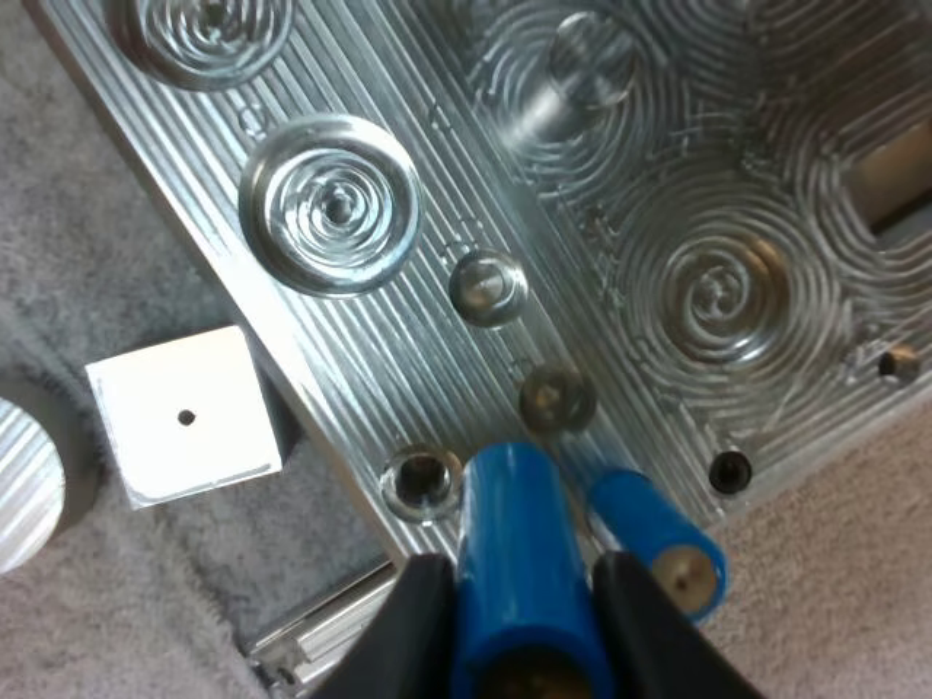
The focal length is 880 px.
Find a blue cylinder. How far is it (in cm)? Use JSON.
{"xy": [522, 593], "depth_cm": 9.3}
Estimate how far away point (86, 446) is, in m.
0.247
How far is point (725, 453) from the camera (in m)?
0.212
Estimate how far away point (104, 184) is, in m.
0.247
